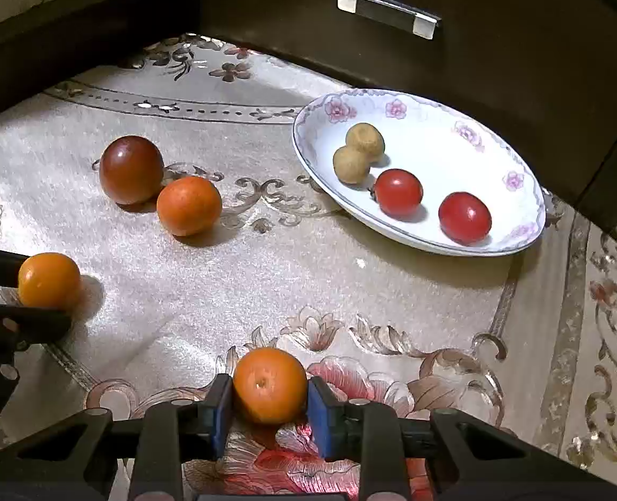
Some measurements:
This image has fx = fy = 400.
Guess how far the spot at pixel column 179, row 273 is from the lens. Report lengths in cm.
19.6 centimeters
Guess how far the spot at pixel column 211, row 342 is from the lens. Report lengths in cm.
17.3 centimeters
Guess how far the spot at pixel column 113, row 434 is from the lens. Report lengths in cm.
7.5 centimeters
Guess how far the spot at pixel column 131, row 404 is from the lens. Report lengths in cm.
14.6 centimeters
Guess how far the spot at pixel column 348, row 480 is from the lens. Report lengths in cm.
13.9 centimeters
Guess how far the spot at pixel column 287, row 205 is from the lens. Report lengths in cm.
24.4 centimeters
